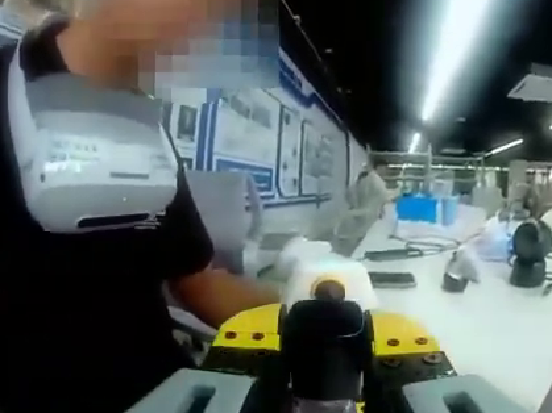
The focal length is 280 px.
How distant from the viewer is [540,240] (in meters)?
0.358

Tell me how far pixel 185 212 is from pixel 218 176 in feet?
3.122

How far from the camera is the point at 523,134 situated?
140.49 inches

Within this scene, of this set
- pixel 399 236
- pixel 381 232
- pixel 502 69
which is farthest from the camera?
pixel 502 69

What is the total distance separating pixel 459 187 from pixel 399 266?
16.107ft

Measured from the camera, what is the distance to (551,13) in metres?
1.105

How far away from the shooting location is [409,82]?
11.486 feet

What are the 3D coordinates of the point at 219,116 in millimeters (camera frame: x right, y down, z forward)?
(-444, -657, 1993)

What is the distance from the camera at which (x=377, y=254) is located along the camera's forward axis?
2.476 ft

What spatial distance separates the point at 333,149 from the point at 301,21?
2708 millimetres

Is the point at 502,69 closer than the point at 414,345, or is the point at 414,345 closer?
the point at 414,345

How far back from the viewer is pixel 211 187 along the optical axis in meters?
1.302

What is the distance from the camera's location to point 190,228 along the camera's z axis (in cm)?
42.2

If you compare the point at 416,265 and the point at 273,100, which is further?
the point at 273,100

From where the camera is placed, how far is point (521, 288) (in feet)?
1.244

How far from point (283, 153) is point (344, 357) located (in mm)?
3111

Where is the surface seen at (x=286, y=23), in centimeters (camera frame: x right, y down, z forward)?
(2.3, -195.5, 253.8)

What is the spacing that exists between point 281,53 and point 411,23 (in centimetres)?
145.2

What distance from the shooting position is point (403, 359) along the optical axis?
0.068 m

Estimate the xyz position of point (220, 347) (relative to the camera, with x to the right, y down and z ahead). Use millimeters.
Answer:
(-20, 46, 82)

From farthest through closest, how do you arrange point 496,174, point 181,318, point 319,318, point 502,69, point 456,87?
point 496,174 → point 456,87 → point 502,69 → point 181,318 → point 319,318

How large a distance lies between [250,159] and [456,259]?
2160 millimetres

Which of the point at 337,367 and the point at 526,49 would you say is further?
the point at 526,49
